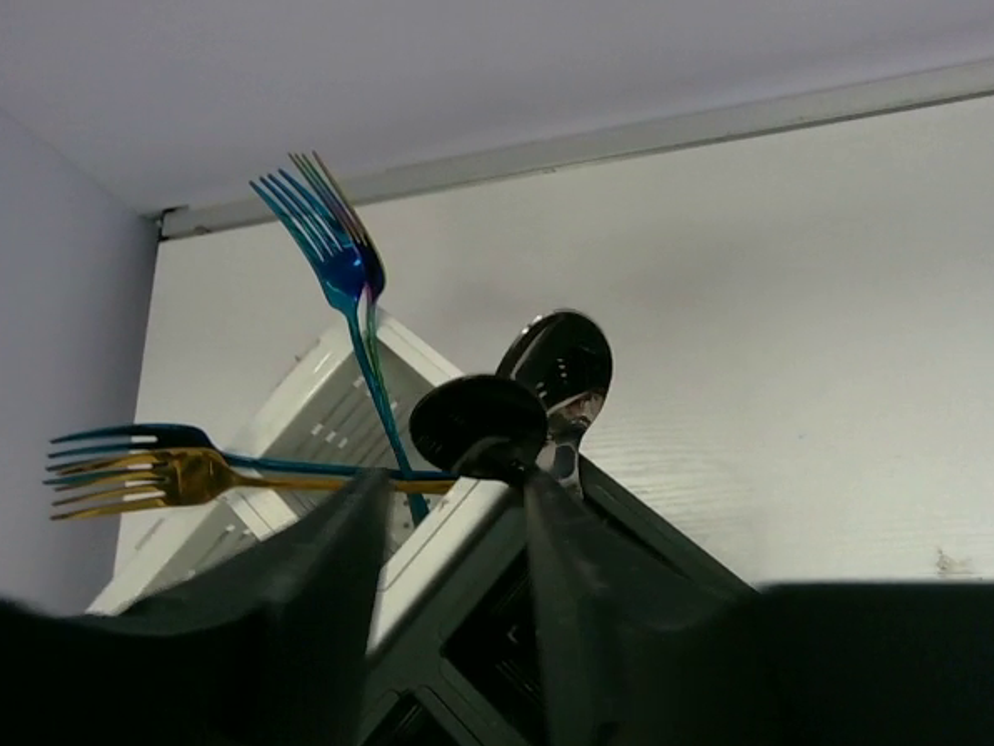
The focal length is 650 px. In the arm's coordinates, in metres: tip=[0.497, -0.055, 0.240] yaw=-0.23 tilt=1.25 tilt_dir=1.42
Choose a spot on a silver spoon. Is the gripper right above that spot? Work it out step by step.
Silver spoon: pixel (561, 359)
Spot straight below the gripper: (568, 580)
Gap right in the picture ≈ 0.022 m
Gap up in the picture ≈ 0.040 m
Picture right, in the arm's axes = (cos(yaw), sin(yaw)) = (cos(-0.23), sin(-0.23)) = (0.974, -0.228)
Picture up, in the arm's axes = (-sin(yaw), cos(yaw)) = (0.228, 0.974)
Move = gap right × picture right + gap up × picture up = 0.022 × (0.974, -0.228) + 0.040 × (0.228, 0.974) = (0.031, 0.034) m
Goal = tip + move = (0.497, -0.055) + (0.031, 0.034) = (0.528, -0.021) m
Length of the move = √(0.031² + 0.034²) = 0.046 m
Lined up (within 0.02 m)? 0.046 ≥ 0.02, so no
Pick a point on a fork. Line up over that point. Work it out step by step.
Fork: pixel (172, 476)
Spot straight below the gripper: (568, 580)
Gap right in the picture ≈ -0.127 m
Gap up in the picture ≈ 0.024 m
Picture right, in the arm's axes = (cos(yaw), sin(yaw)) = (cos(-0.23), sin(-0.23)) = (0.974, -0.228)
Picture up, in the arm's axes = (-sin(yaw), cos(yaw)) = (0.228, 0.974)
Move = gap right × picture right + gap up × picture up = -0.127 × (0.974, -0.228) + 0.024 × (0.228, 0.974) = (-0.118, 0.052) m
Goal = tip + move = (0.497, -0.055) + (-0.118, 0.052) = (0.379, -0.003) m
Length of the move = √((-0.118)² + 0.052²) = 0.129 m
Already lined up (within 0.02 m)? 0.129 ≥ 0.02, so no
